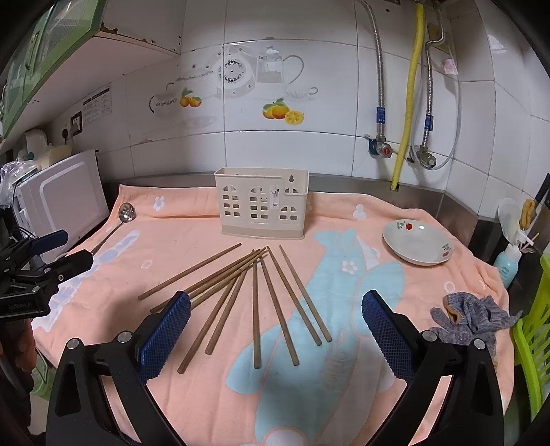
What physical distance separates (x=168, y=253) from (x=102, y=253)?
208mm

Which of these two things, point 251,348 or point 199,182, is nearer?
point 251,348

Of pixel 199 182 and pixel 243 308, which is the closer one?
pixel 243 308

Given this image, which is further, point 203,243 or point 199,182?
point 199,182

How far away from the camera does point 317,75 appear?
38.9cm

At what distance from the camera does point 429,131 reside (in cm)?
40.3

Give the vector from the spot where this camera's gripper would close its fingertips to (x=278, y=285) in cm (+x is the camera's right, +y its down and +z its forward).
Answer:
(0.6, 5.1, 21.5)

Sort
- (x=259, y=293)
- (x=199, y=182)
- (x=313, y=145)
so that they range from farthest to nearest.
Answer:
(x=199, y=182) > (x=313, y=145) > (x=259, y=293)

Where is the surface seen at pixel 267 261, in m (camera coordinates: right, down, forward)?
(-0.013, 0.053, 0.401)

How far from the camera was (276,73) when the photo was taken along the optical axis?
396 millimetres

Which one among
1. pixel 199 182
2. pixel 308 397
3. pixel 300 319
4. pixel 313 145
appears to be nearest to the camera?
pixel 308 397

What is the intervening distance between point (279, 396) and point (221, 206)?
0.38 meters

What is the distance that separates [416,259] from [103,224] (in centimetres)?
88.9

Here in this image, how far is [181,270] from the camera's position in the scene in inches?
14.48

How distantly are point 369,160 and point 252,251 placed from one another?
37.2cm

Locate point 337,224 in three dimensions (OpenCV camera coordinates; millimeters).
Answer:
(159, -23, 522)

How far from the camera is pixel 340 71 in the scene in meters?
0.38

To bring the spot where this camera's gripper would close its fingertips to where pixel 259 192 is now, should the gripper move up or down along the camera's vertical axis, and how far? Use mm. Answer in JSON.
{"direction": "up", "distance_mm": 117}

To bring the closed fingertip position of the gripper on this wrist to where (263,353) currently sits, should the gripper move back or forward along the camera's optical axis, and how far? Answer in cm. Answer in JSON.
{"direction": "forward", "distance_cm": 10.8}

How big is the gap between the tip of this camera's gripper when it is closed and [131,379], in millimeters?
99

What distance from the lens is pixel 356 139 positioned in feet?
1.51

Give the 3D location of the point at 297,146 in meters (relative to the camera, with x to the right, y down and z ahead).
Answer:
(0.057, -0.215, 0.489)

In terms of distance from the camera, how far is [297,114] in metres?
0.45

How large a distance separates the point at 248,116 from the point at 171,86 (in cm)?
24.3

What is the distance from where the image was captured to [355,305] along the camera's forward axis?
300 millimetres

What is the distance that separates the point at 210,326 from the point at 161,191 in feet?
1.47

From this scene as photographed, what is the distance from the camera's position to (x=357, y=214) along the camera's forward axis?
1.709 ft
